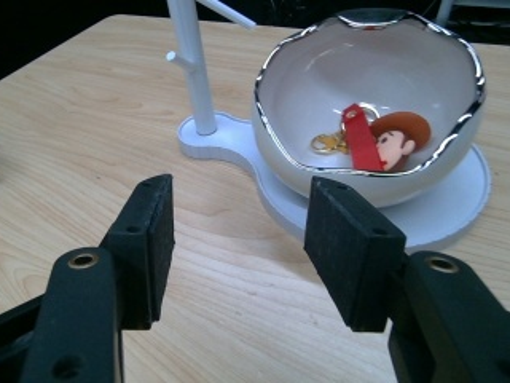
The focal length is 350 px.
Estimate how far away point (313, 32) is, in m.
0.235
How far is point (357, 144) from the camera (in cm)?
24.1
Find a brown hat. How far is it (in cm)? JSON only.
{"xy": [404, 122], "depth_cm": 23.3}
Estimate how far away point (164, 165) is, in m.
0.330
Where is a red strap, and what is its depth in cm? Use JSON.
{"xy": [360, 139], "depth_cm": 24.4}
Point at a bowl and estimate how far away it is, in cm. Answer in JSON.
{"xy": [376, 59], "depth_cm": 25.1}
